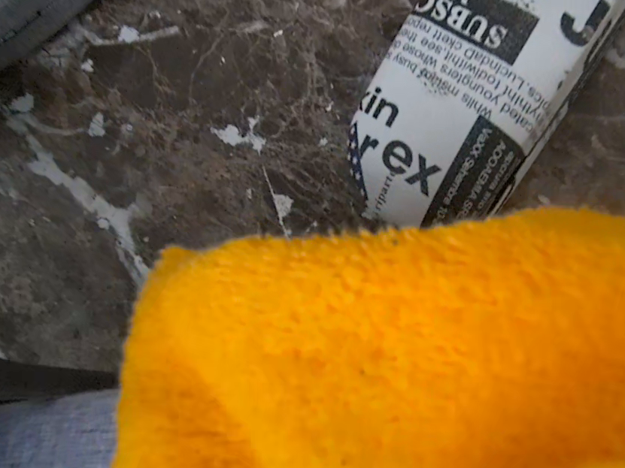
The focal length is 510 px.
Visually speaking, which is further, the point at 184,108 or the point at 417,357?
the point at 184,108

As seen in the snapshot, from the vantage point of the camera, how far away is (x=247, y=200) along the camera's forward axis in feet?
0.746

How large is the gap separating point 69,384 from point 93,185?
0.338 feet

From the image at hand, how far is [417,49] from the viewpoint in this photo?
17.3 centimetres

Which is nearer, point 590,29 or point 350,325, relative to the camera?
point 350,325

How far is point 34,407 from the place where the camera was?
0.542ft

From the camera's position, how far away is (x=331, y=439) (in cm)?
7.8

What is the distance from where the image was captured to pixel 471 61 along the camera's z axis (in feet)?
0.532

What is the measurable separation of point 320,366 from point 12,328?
0.227m

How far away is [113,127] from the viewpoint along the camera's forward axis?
0.254 meters

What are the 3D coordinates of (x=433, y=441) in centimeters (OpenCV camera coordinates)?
(1.8, 2.8, 6.9)

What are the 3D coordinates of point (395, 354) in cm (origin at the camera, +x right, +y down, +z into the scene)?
(1.3, 1.7, 7.5)

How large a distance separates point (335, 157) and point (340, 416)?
0.148m

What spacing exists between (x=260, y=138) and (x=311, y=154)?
0.077 feet

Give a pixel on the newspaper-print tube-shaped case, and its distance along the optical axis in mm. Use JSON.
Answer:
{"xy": [514, 34], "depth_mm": 156}

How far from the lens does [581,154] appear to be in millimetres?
179

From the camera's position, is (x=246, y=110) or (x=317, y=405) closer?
(x=317, y=405)

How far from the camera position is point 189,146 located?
9.43 inches
